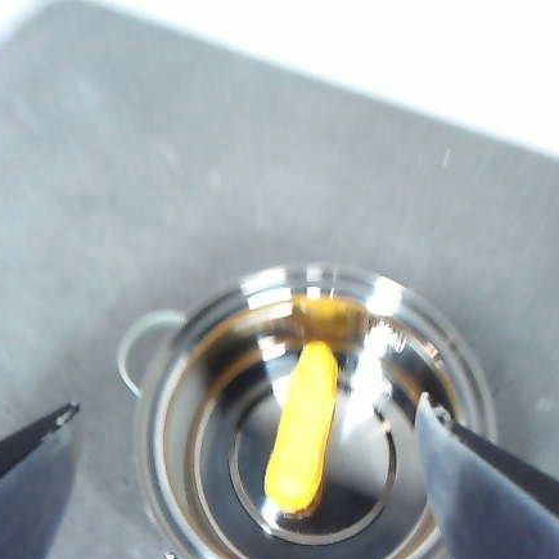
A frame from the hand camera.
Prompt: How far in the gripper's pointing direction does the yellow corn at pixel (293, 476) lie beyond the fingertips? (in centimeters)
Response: Approx. 23.0 centimeters.

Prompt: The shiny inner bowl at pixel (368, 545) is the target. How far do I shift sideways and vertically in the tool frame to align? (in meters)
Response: Right by 0.083 meters, then down by 0.258 meters.

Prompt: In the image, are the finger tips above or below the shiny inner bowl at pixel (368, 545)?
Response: Above.

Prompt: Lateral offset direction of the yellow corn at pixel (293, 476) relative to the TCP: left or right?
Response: Right.

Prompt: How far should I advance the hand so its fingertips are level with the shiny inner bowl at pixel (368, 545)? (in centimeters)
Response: Approx. 23.1 centimeters.

